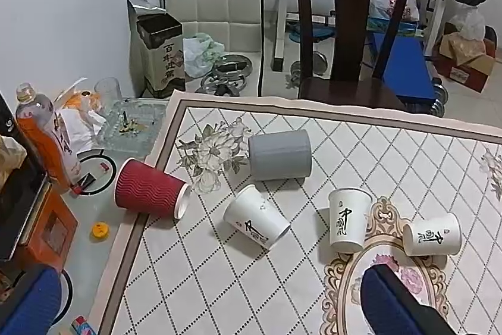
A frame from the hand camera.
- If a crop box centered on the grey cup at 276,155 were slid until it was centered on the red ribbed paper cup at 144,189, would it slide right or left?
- left
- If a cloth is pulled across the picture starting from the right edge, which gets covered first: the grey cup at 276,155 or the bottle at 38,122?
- the grey cup
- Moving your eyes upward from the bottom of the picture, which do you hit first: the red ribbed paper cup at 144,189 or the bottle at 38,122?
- the red ribbed paper cup
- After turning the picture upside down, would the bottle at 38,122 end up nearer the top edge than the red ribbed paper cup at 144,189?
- no
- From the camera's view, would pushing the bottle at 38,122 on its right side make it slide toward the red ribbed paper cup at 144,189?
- no
